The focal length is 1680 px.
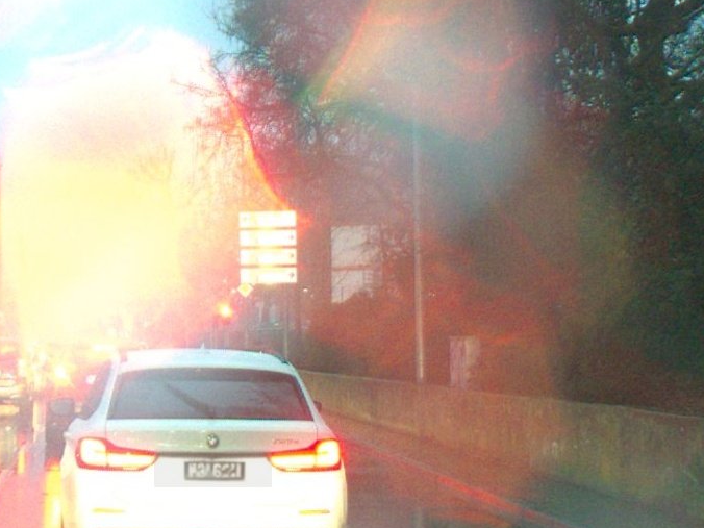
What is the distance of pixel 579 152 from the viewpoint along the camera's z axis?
24.4 meters

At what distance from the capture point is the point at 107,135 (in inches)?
2068

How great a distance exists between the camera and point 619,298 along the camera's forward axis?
65.1 ft

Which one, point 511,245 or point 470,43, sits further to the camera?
point 470,43

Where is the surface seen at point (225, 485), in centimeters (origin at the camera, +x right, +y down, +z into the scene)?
(-74, 124, 987)

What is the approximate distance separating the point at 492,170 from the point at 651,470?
30.9 ft

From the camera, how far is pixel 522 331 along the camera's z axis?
2436cm

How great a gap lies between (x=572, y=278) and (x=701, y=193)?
20.5 feet

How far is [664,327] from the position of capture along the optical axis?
19.3 metres

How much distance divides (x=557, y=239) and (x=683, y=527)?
33.0ft

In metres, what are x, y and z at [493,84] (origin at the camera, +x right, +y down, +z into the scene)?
(1.98, -2.41, 24.36)

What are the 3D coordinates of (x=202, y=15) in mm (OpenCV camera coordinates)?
(-4663, -7380, 52586)

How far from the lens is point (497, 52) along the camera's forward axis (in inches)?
1047

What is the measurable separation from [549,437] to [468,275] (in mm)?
7745

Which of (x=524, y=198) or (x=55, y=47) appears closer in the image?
(x=524, y=198)

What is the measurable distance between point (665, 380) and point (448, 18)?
739 centimetres

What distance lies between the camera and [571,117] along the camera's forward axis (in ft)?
80.2

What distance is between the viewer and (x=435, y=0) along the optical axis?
2429 cm

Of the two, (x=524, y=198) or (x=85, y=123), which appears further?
(x=85, y=123)

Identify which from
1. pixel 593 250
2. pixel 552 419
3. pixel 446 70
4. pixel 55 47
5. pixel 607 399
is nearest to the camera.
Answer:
pixel 552 419

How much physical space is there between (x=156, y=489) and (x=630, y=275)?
10.9 m

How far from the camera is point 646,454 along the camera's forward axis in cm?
1558

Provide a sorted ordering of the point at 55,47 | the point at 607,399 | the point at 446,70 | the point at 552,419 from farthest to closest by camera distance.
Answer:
the point at 55,47
the point at 446,70
the point at 607,399
the point at 552,419
